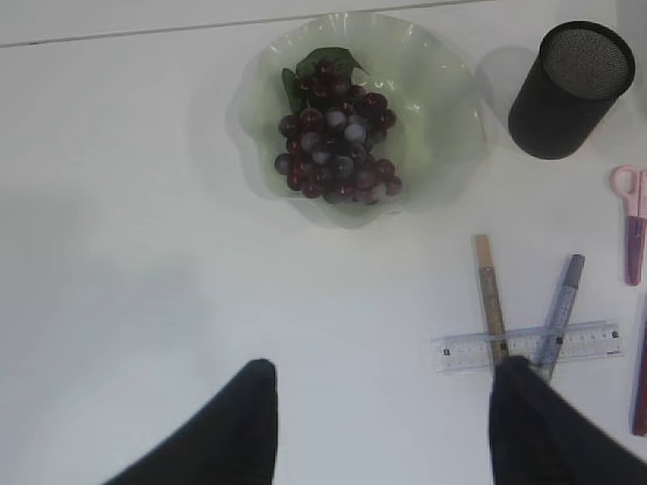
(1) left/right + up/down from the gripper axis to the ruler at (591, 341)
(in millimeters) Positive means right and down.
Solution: 187, 186
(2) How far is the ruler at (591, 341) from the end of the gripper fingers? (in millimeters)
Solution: 433
